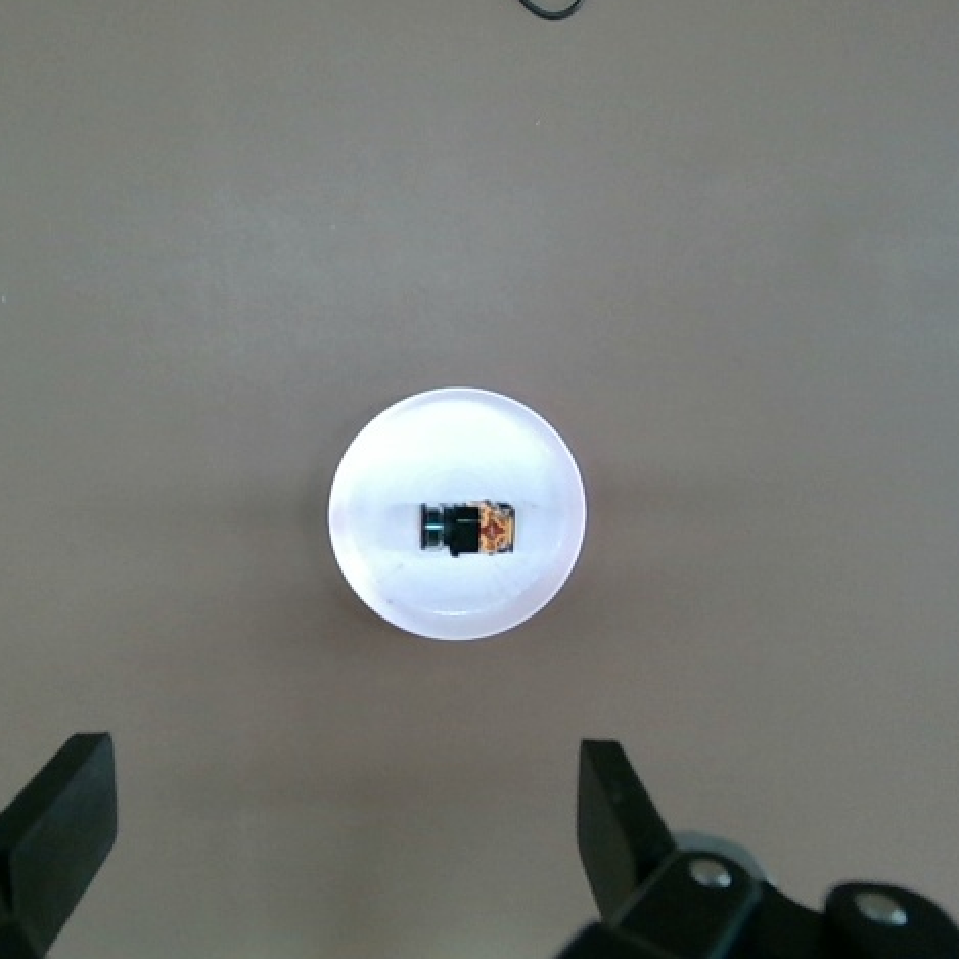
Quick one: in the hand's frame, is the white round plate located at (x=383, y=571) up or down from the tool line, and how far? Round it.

down 6 centimetres

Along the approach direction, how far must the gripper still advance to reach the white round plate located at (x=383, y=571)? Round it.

42 centimetres

